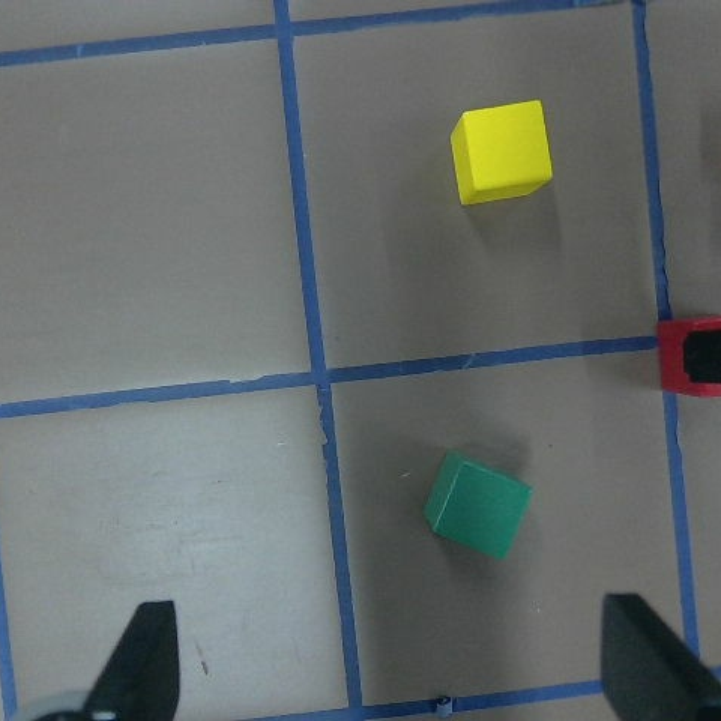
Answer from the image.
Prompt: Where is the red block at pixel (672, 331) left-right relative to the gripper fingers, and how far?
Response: Right: 213 mm

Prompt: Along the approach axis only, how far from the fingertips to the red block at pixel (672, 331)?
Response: 313 mm

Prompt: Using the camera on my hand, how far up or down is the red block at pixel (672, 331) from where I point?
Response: Up: 44 mm

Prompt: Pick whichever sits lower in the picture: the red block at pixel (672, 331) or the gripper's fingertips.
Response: The gripper's fingertips

